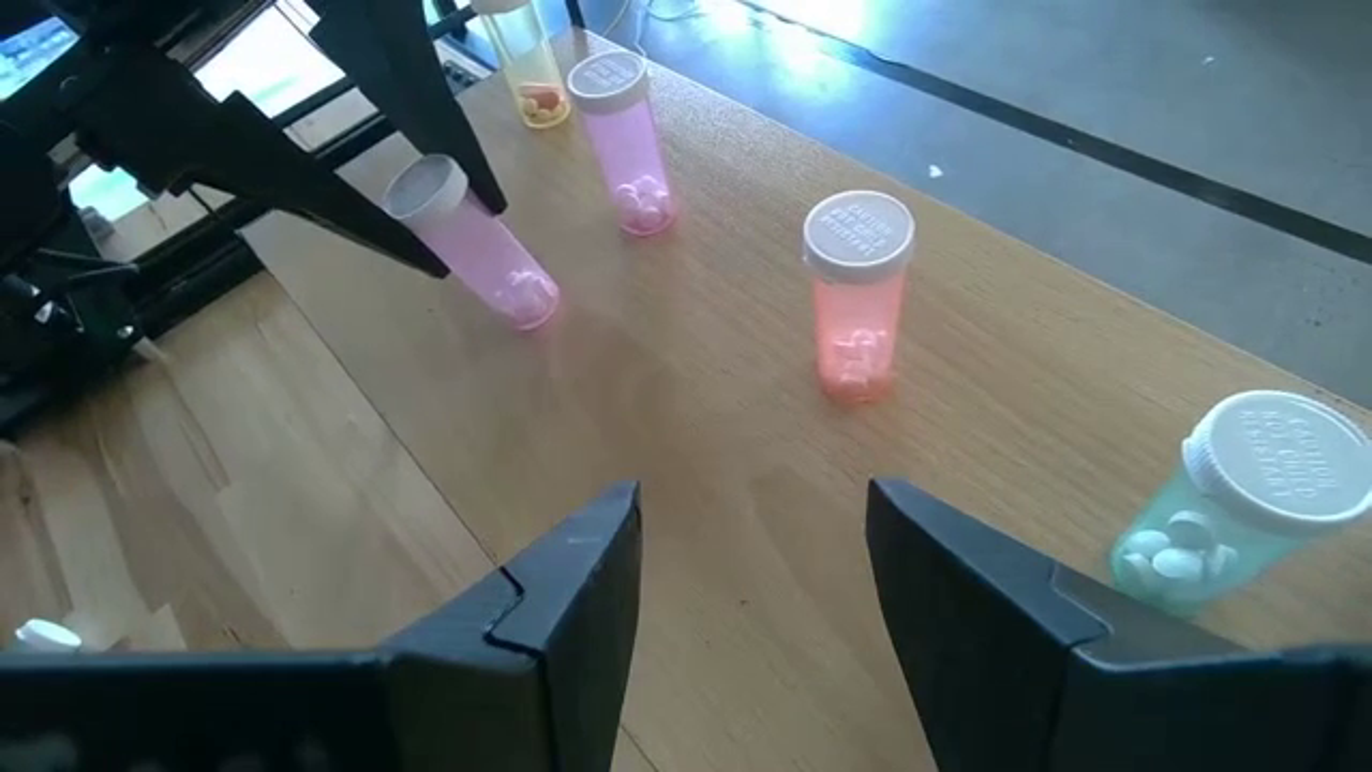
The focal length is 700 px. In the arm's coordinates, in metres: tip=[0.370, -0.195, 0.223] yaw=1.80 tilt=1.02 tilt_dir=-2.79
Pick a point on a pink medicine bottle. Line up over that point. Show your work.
Pink medicine bottle: at (607, 82)
Going straight down, the gripper lands at: (804, 656)
Error right in the picture ≈ -0.045 m
Error up in the picture ≈ 0.160 m
Picture right, in the arm's axes = (cos(yaw), sin(yaw)) = (cos(1.80), sin(1.80)) = (-0.227, 0.974)
Picture up, in the arm's axes = (-sin(yaw), cos(yaw)) = (-0.974, -0.227)
Move = error right × picture right + error up × picture up = -0.045 × (-0.227, 0.974) + 0.160 × (-0.974, -0.227) = (-0.146, -0.080) m
Goal = tip + move = (0.370, -0.195) + (-0.146, -0.080) = (0.224, -0.275) m
Distance to move = √((-0.146)² + (-0.080)²) = 0.166 m
Already lined up (within 0.02 m)? 0.166 ≥ 0.02, so no
